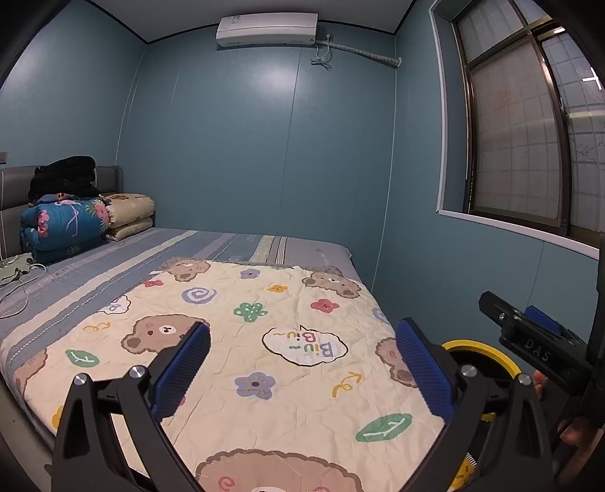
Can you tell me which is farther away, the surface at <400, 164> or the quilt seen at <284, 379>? I'd go with the surface at <400, 164>.
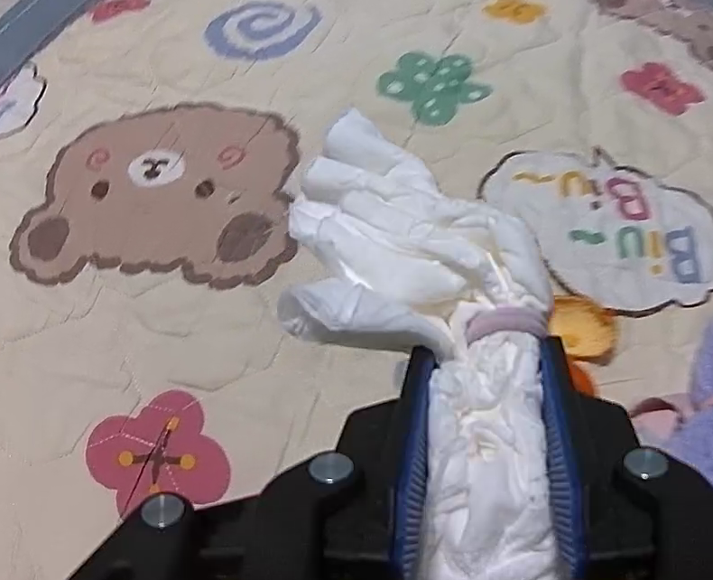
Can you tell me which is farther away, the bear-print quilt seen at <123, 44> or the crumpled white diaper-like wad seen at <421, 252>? I'd go with the bear-print quilt.
